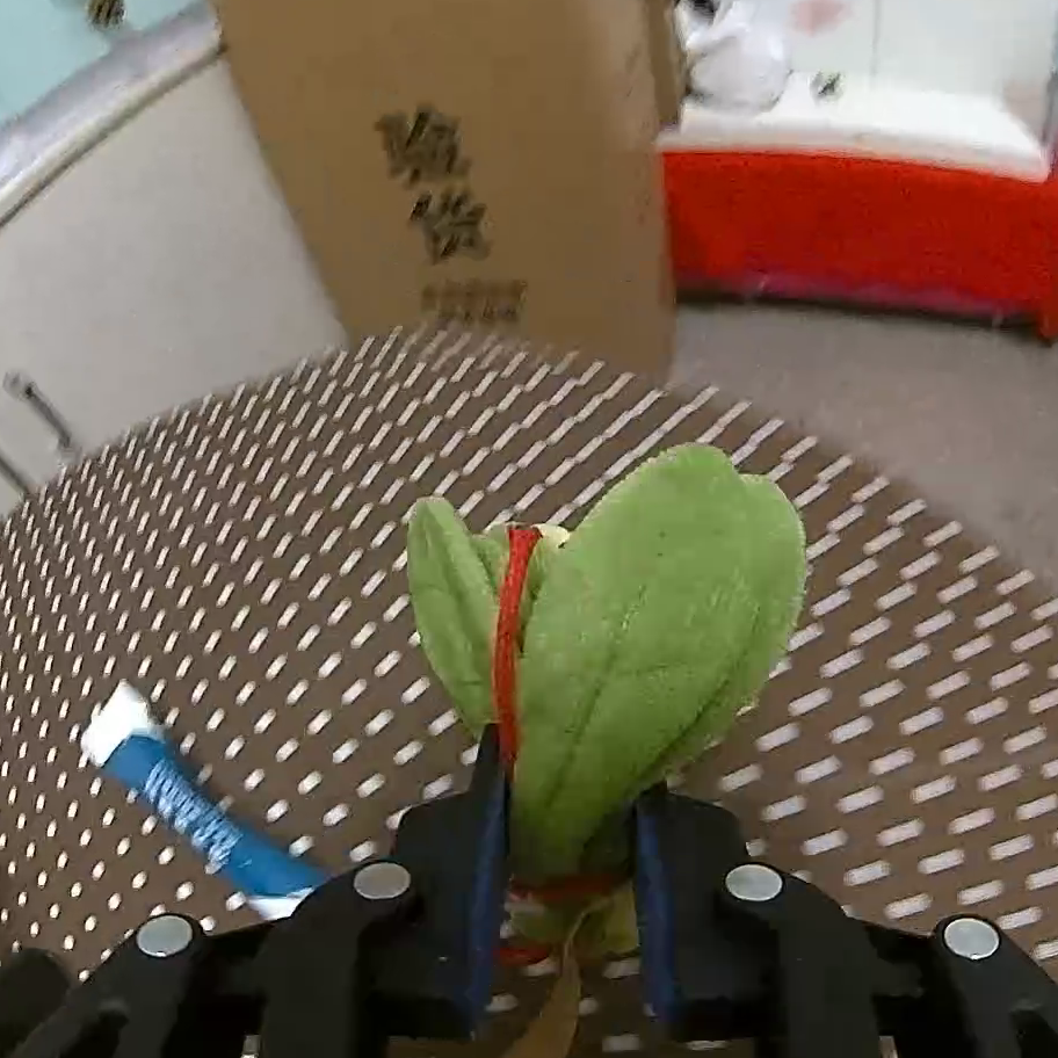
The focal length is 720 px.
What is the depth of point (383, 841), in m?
0.149
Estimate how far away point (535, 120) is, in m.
0.685
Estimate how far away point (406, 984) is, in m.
0.066
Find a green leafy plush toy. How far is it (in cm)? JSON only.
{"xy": [645, 624], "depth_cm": 9.4}
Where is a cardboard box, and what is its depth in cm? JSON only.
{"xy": [446, 85], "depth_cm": 65.1}
